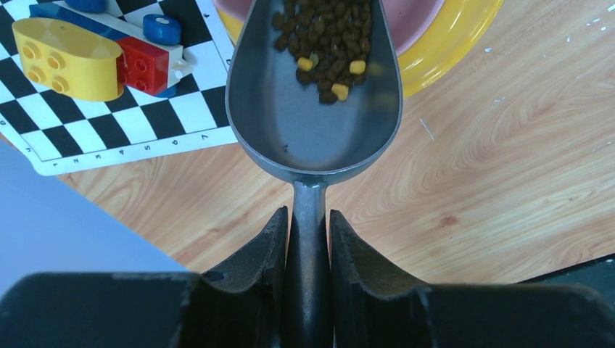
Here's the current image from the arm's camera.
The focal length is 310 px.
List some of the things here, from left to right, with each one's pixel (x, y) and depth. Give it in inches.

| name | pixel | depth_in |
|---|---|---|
| black and white chessboard | [58, 134] | 13.9 |
| toy block vehicle | [74, 48] | 7.8 |
| brown kibble piece | [278, 20] | 6.7 |
| brown kibble piece | [281, 43] | 6.7 |
| brown kibble piece | [290, 26] | 6.7 |
| brown kibble piece | [294, 46] | 6.7 |
| brown kibble piece | [303, 77] | 6.7 |
| yellow corn kernel | [304, 64] | 6.7 |
| brown kibble piece | [319, 25] | 6.6 |
| brown kibble piece | [323, 85] | 6.6 |
| brown kibble piece | [326, 97] | 6.6 |
| yellow corn kernel | [341, 90] | 6.6 |
| yellow corn kernel | [356, 67] | 6.6 |
| brown kibble piece | [365, 46] | 6.6 |
| yellow plate | [458, 25] | 7.4 |

